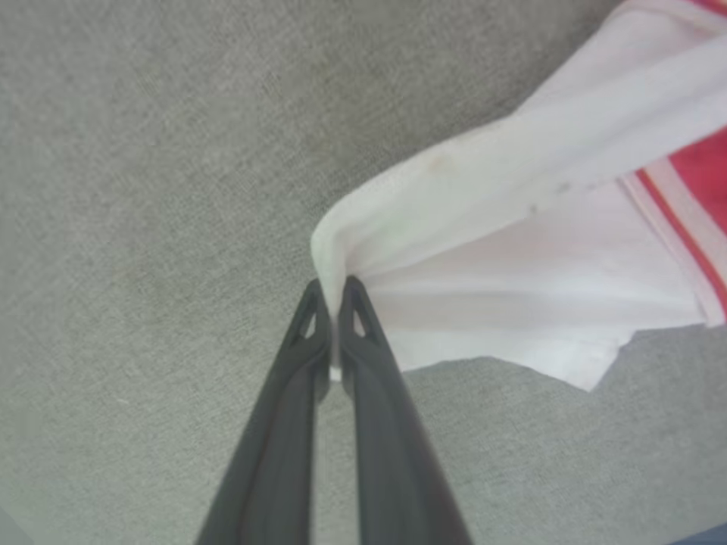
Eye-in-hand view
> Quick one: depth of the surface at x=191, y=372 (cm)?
16.1 centimetres
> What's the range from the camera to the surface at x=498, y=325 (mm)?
140 millimetres
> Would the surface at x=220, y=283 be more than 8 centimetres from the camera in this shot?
Yes
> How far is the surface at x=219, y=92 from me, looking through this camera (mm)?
123 millimetres
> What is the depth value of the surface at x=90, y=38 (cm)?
12.4 centimetres
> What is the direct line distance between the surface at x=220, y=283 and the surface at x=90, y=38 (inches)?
4.0 inches
